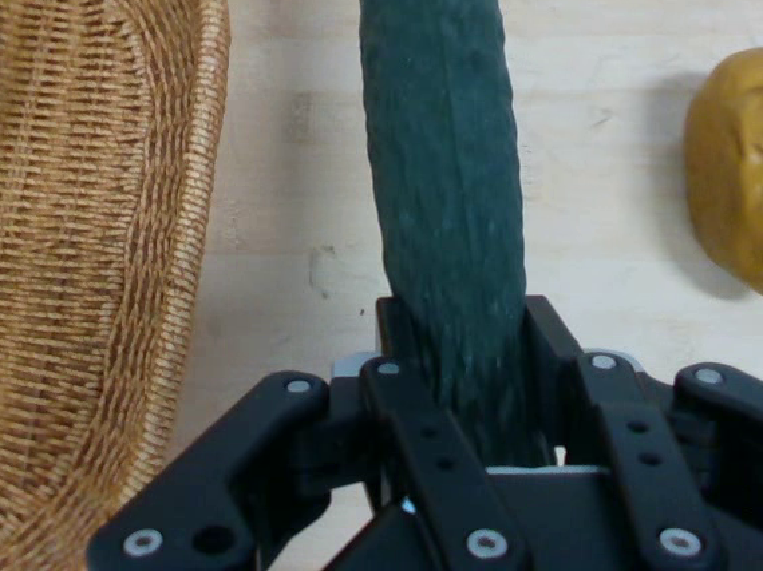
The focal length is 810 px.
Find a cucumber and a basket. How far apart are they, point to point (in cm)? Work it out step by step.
Cucumber: pixel (434, 66), depth ≈ 18.4 cm
Basket: pixel (56, 236), depth ≈ 32.3 cm
Gap in the image plane ≈ 13.8 cm
Depth gap = 32.3 - 18.4 = 13.9 cm
Total distance = sqrt(gap in the image plane^2 + depth gap^2) = sqrt(13.8^2 + 13.9^2) = 19.6 cm
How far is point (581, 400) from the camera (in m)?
0.139
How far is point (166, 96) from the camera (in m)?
0.325
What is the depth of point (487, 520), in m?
0.098
